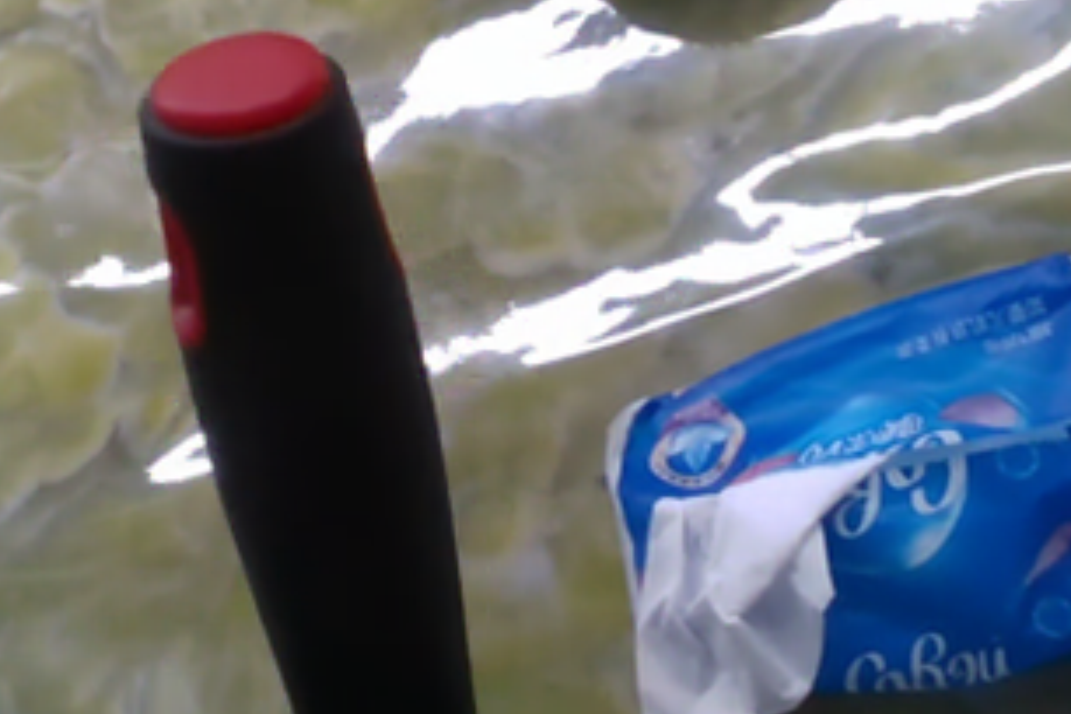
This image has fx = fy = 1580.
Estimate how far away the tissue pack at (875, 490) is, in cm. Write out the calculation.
True span ≈ 10.5 cm
Edges: (829, 326), (932, 687)
Span in the image = √((932 − 829)² + (687 − 326)²) = 375 px
Distance from the camera = focal length × true span ÷ span in the image = 1580 × 10.5 ÷ 375 = 44.2 cm
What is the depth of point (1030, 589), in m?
0.405
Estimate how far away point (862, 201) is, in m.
0.505
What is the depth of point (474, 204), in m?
0.590
